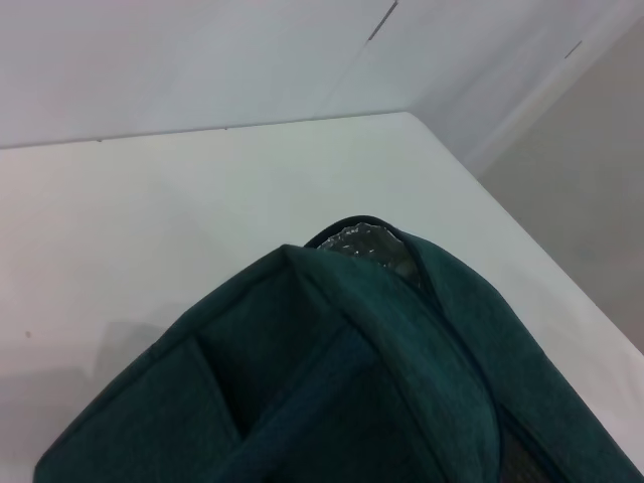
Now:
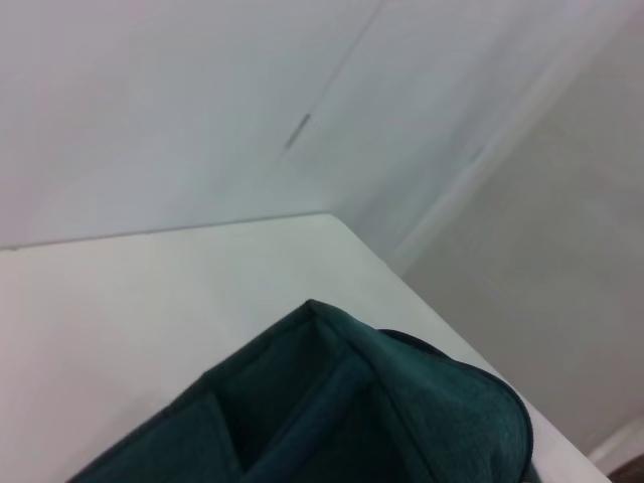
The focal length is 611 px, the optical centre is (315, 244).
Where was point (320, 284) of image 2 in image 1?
[395, 185]
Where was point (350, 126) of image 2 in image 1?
[437, 14]
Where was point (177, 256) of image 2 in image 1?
[253, 152]
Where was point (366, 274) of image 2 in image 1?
[443, 176]
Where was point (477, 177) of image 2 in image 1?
[570, 73]
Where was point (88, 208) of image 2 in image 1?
[167, 101]
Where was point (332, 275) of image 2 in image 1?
[407, 176]
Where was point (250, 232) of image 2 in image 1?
[325, 130]
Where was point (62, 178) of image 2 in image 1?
[142, 70]
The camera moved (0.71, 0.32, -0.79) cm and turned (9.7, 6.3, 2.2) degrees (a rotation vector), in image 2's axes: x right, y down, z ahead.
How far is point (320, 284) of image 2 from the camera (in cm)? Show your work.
In image 1: (395, 185)
Lens distortion: small
Without the rotation = (395, 185) rotated by (-9.7, -6.3, -2.2) degrees = (327, 287)
Parallax in x = 327 - 320 = 7 px, too small to triangulate
Estimated depth ≈ 69.2 cm
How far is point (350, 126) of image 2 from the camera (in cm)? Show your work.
In image 1: (437, 14)
Lens distortion: small
Without the rotation = (437, 14) rotated by (-9.7, -6.3, -2.2) degrees = (358, 126)
Parallax in x = 358 - 350 = 8 px, too small to triangulate
Estimated depth ≈ 68.5 cm
